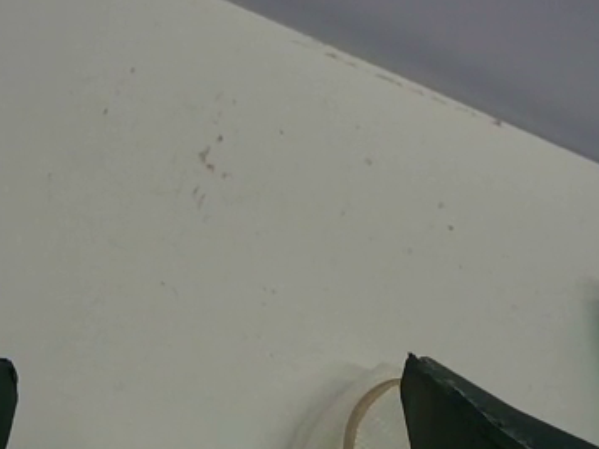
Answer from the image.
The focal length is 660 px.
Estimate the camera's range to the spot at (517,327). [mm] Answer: Estimated at 650 mm.
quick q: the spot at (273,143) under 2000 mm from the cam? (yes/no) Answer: Yes
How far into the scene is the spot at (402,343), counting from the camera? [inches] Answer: The spot at (402,343) sits about 22.6 in away.
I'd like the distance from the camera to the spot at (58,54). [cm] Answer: Somewhere near 58.2 cm.
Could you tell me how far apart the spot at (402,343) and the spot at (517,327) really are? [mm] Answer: Approximately 144 mm.
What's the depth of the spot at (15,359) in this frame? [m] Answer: About 0.418 m.
